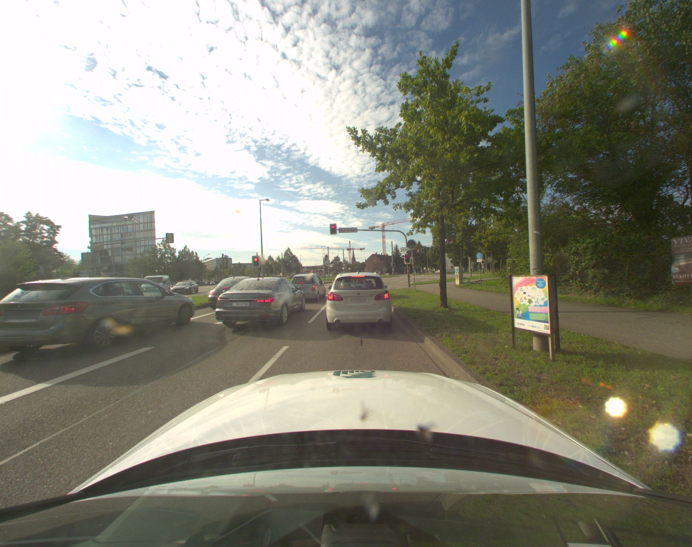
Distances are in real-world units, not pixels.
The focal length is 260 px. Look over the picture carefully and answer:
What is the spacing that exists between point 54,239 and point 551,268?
254 feet

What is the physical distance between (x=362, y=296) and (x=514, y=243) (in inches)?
534

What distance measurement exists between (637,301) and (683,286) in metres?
0.96

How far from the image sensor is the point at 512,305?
4.37 metres

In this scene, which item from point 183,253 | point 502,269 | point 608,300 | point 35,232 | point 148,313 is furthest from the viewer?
point 183,253

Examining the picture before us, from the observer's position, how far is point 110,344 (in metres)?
5.70

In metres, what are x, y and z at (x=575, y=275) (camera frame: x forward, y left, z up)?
(9.62, -8.34, -0.14)

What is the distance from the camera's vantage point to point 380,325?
22.9 ft

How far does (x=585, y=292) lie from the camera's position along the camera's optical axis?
9.10m

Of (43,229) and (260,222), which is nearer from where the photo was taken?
(260,222)

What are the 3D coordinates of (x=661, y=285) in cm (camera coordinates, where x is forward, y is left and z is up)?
(685, -821, -35)

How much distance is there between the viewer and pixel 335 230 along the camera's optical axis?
23917mm

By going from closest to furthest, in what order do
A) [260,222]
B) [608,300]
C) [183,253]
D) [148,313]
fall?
[148,313], [608,300], [260,222], [183,253]

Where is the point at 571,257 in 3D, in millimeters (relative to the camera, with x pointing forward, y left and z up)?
(9602, -8203, 540)

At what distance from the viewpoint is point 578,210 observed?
9736 millimetres

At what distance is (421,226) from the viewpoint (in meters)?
10.1

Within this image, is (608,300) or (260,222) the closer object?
(608,300)

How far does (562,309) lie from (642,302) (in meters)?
1.83

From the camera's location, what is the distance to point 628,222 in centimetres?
808

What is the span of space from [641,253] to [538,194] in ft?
20.9

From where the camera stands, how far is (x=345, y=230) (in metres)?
24.3

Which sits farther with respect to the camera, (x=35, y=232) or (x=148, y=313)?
(x=35, y=232)

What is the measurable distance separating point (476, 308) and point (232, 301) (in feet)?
24.8
